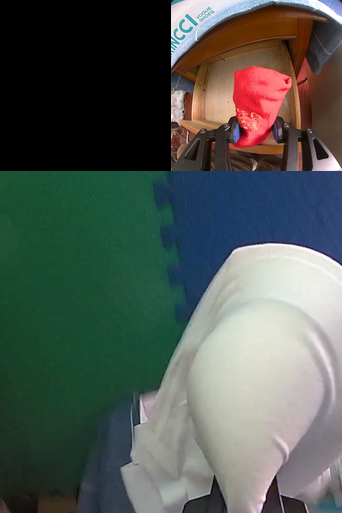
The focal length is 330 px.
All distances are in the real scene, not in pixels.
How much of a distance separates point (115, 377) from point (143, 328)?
118 millimetres

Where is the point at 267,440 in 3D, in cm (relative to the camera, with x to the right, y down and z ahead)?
(2.8, 2.9, 8.9)

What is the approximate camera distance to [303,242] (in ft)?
1.66

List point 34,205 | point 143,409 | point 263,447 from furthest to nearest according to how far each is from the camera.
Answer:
point 143,409 → point 34,205 → point 263,447

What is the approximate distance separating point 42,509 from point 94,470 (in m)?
0.25

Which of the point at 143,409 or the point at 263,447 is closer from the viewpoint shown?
the point at 263,447

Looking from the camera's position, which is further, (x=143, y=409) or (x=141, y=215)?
(x=143, y=409)

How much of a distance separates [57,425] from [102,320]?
26.7 centimetres

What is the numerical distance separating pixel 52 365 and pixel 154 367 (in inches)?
8.00

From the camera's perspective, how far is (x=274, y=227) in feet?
1.62

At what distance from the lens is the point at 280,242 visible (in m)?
0.51

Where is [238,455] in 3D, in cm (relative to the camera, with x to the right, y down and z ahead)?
(1.9, 3.3, 8.8)

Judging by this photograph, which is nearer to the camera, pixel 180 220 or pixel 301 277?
pixel 301 277

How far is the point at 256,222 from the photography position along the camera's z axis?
0.49m

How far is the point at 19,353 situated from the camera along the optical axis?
58.6cm

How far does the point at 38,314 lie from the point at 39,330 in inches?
1.20

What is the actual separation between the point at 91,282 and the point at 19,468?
512 millimetres

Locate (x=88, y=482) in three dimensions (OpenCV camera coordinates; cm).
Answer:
(-18.4, 28.3, 61.7)

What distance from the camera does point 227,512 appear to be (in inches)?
3.35

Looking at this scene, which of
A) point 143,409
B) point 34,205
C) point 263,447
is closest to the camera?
point 263,447

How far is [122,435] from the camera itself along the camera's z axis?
53.5cm

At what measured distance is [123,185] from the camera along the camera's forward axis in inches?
17.89

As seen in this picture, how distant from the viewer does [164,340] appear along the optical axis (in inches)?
23.52
